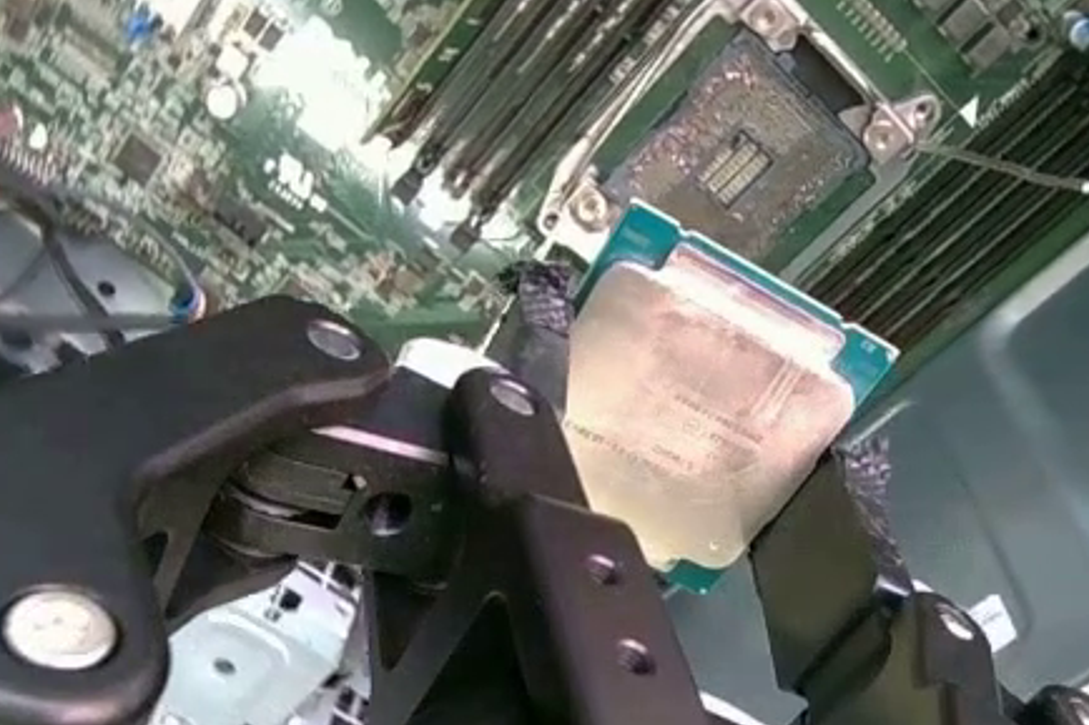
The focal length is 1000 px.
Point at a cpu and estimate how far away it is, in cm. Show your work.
Pixel: (713, 397)
Edge pixels: (571, 335), (805, 476)
Span in pixels = sqrt((805 - 571)^2 + (476 - 335)^2) = 273 px
Physical span: about 4.1 cm
Distance from the camera = focal length * physical span / span in pixels = 1000 * 4.1 / 273 = 15.0 cm
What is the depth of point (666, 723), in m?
0.07
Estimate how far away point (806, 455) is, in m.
0.15
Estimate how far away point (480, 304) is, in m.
0.31
